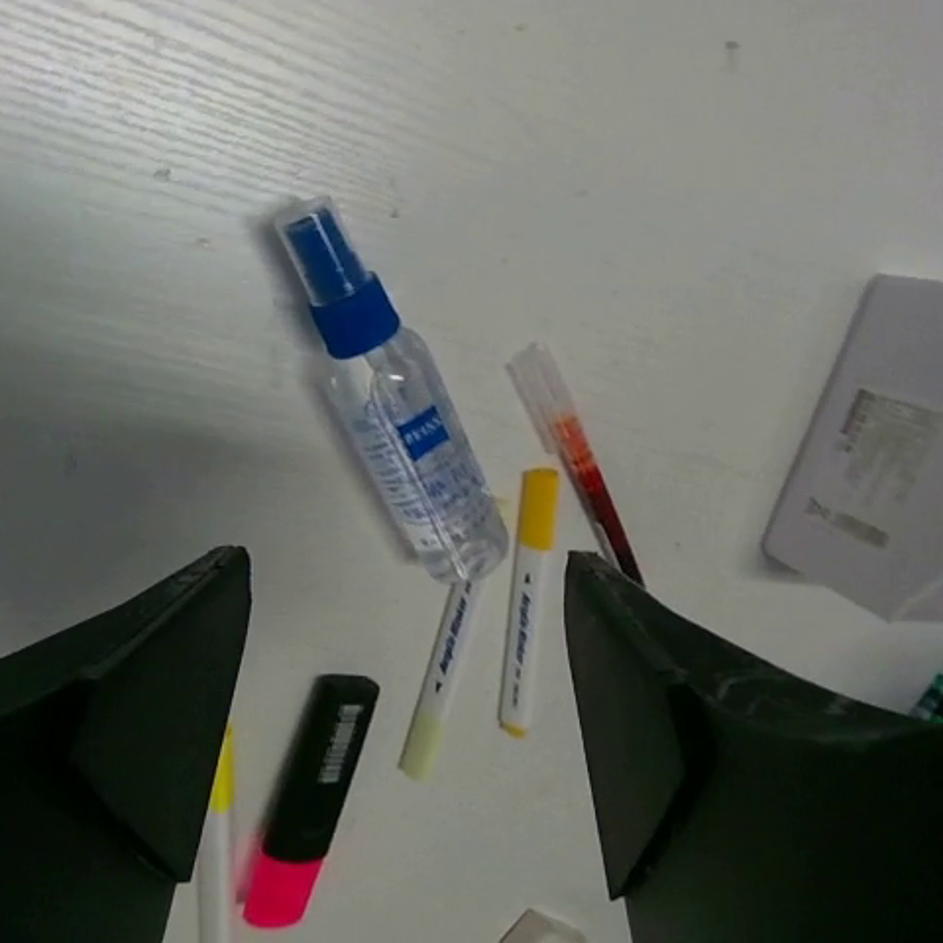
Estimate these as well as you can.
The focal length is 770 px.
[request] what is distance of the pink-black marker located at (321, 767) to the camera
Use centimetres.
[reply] 28.3 cm
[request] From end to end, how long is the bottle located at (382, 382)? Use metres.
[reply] 0.134 m
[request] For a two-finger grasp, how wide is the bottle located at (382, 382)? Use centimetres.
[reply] 3.3 cm
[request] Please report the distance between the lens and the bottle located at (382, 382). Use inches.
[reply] 8.8 in
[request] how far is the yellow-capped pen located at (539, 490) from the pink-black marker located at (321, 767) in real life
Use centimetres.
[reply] 13.1 cm
